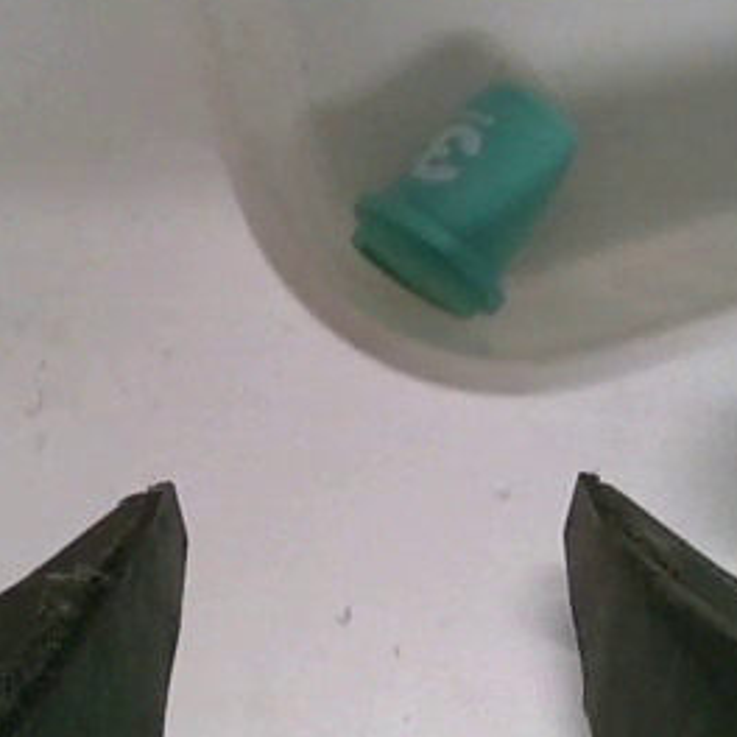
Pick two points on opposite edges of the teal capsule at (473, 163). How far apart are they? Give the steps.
Actual span ≈ 4.7 cm
Endpoints: (411, 292), (512, 83)
Span in pixels = √((512 - 411)² + (292 - 83)²) = 232 px
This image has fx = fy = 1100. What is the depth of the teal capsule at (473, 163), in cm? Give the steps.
Depth = focal length × actual span / span in pixels = 1100 × 4.7 / 232 = 22.3 cm
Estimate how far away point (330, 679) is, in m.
0.251
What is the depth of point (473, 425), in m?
0.247
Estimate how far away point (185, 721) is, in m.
0.252
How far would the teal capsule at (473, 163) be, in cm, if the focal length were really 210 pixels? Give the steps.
Depth = focal length × actual span / span in pixels = 210 × 4.7 / 232 = 4.3 cm
